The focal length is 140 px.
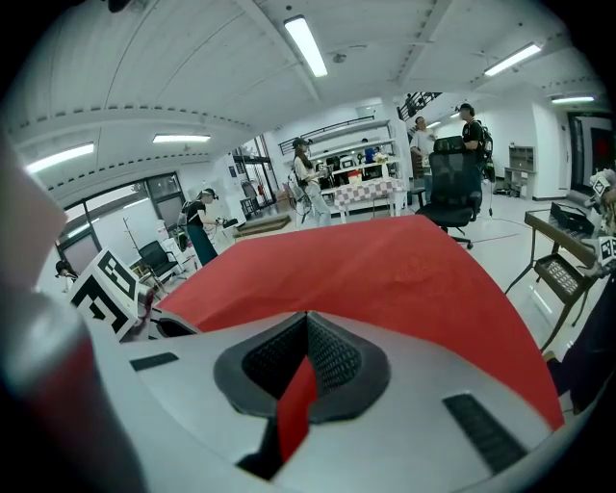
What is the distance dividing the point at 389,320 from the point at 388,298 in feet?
0.118

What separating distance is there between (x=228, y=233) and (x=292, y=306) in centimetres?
450.1

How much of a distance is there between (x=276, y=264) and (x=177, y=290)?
0.365 metres

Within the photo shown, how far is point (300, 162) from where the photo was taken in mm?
1744

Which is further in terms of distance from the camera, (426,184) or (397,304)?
(426,184)

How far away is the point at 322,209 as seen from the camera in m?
1.956

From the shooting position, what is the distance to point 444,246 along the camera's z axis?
23.5 centimetres

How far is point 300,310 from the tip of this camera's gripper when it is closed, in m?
0.122

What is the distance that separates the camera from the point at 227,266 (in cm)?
44.5

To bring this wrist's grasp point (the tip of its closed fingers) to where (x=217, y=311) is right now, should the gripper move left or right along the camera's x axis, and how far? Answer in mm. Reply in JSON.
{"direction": "left", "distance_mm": 183}

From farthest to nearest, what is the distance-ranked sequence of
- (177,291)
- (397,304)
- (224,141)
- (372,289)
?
(224,141)
(177,291)
(372,289)
(397,304)

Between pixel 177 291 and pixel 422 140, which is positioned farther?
pixel 422 140

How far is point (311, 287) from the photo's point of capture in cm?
25.9

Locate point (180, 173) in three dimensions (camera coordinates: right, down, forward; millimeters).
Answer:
(-3559, -1881, 3000)

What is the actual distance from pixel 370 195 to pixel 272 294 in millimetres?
1745

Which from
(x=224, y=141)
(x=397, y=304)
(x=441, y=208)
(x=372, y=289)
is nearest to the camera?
(x=397, y=304)

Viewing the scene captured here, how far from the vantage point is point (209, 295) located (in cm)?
31.4

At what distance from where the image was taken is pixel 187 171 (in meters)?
3.161

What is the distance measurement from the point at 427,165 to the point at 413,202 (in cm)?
105.6

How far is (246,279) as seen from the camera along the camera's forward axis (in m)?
0.341

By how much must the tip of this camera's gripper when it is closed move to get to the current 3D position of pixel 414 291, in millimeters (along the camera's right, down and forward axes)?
(161, 19, 75)

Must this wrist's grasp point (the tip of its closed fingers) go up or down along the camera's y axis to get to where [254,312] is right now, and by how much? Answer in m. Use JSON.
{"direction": "down", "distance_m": 0.071}

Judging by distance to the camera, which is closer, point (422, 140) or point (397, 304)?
point (397, 304)

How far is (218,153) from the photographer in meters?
3.584

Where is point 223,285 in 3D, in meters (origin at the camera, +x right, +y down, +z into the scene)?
(-0.225, 0.114, 0.341)

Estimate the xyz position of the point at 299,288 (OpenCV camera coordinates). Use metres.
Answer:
(-0.019, 0.087, 0.264)

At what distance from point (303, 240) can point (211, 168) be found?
508.0 centimetres
